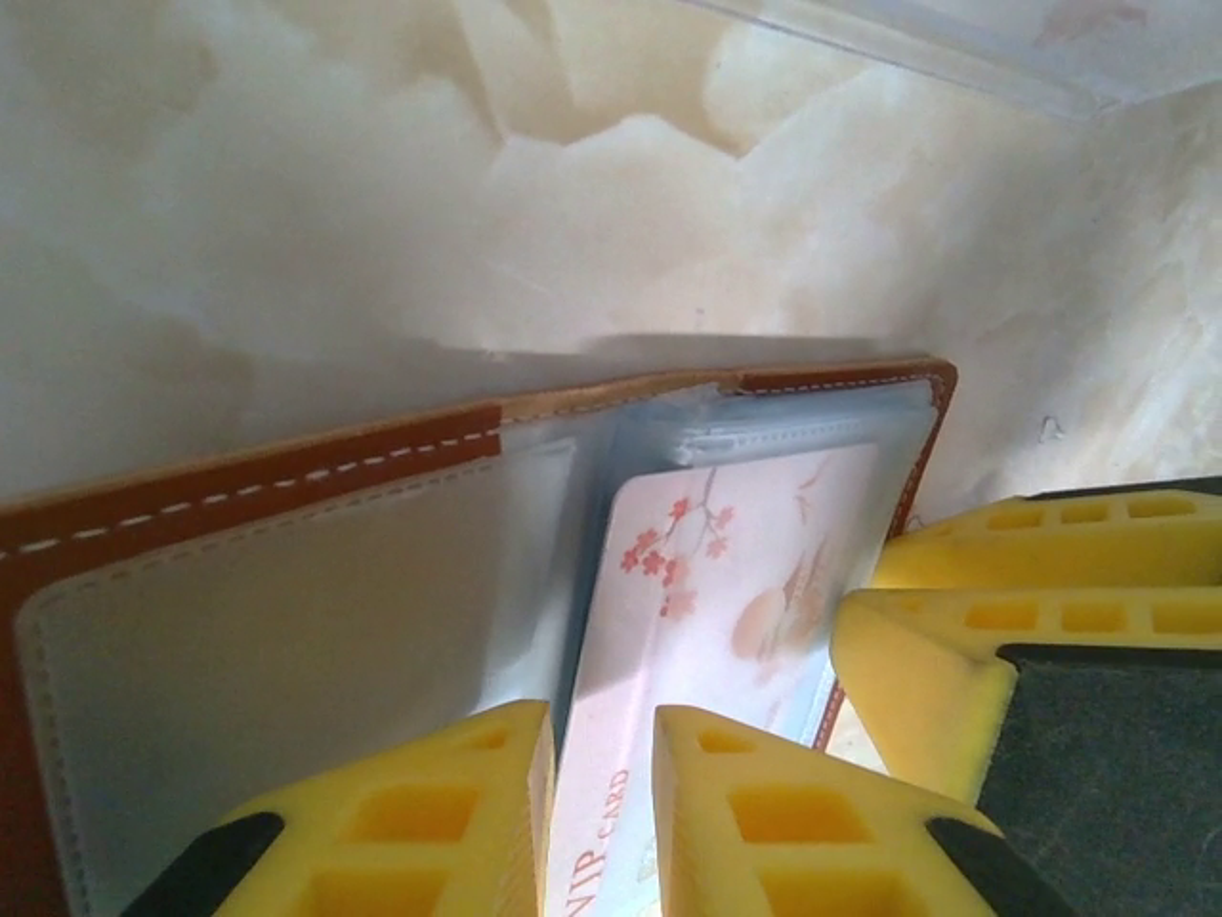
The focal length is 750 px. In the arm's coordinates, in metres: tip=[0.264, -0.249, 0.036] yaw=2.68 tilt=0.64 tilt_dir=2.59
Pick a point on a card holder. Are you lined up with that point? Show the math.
Card holder: pixel (239, 625)
Going straight down, the gripper lands at: (529, 656)
Gap right in the image: about -0.034 m
Gap up in the image: about 0.022 m
Image right, in the arm's axes = (cos(yaw), sin(yaw)) = (cos(2.68), sin(2.68)) = (-0.895, 0.445)
Image up, in the arm's axes = (-sin(yaw), cos(yaw)) = (-0.445, -0.895)
Move = gap right * image right + gap up * image up = -0.034 * (-0.895, 0.445) + 0.022 * (-0.445, -0.895) = (0.021, -0.035) m
Goal = tip + move = (0.264, -0.249) + (0.021, -0.035) = (0.285, -0.284) m
Distance to move = sqrt(0.021^2 + (-0.035)^2) = 0.041 m
Lined up (within 0.02 m)? 0.041 >= 0.02, so no
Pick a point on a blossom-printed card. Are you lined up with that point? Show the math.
Blossom-printed card: pixel (718, 583)
Going straight down, the gripper lands at: (529, 656)
Gap right in the image: about 0.027 m
Gap up in the image: about 0.006 m
Image right, in the arm's axes = (cos(yaw), sin(yaw)) = (cos(2.68), sin(2.68)) = (-0.895, 0.445)
Image up, in the arm's axes = (-sin(yaw), cos(yaw)) = (-0.445, -0.895)
Move = gap right * image right + gap up * image up = 0.027 * (-0.895, 0.445) + 0.006 * (-0.445, -0.895) = (-0.027, 0.007) m
Goal = tip + move = (0.264, -0.249) + (-0.027, 0.007) = (0.237, -0.242) m
Distance to move = sqrt((-0.027)^2 + 0.007^2) = 0.028 m
Lined up (within 0.02 m)? 0.028 >= 0.02, so no
